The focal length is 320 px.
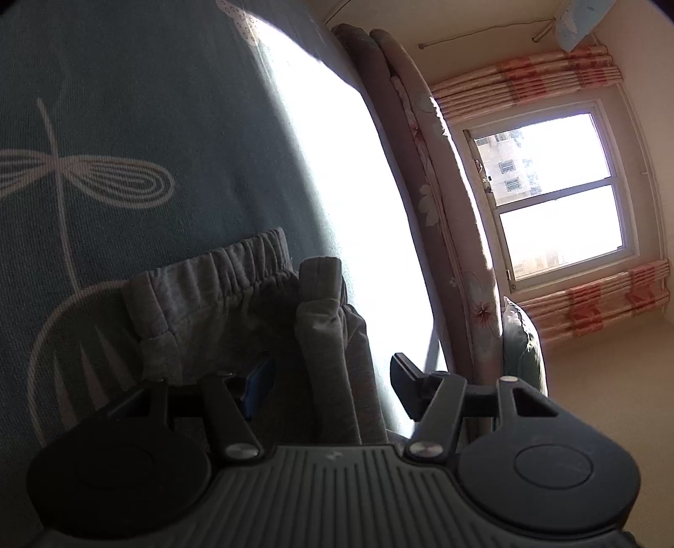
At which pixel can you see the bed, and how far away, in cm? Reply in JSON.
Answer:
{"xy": [127, 126], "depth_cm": 11.6}

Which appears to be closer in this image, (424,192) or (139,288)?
(139,288)

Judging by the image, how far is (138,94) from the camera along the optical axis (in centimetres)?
12.2

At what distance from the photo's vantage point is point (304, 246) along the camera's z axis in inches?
9.72

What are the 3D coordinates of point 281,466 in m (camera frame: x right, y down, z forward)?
(-0.011, 0.038, 0.057)

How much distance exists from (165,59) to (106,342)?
0.173 meters

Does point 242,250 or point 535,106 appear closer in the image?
point 242,250

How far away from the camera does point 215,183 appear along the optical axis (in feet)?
0.558

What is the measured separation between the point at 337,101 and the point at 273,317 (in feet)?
1.454

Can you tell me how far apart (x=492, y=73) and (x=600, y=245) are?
1772 mm

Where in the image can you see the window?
(552, 197)

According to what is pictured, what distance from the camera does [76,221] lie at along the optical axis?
9.1 centimetres

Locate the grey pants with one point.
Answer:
(319, 304)

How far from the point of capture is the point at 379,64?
818 millimetres

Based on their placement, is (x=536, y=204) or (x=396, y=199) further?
(x=536, y=204)

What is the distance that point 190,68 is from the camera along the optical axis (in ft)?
0.526

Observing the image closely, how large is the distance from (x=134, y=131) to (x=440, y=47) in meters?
2.502

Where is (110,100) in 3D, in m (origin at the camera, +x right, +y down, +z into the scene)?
(-0.111, -0.092, 0.106)

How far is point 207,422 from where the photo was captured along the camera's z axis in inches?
2.94

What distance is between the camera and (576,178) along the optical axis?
1.997 metres
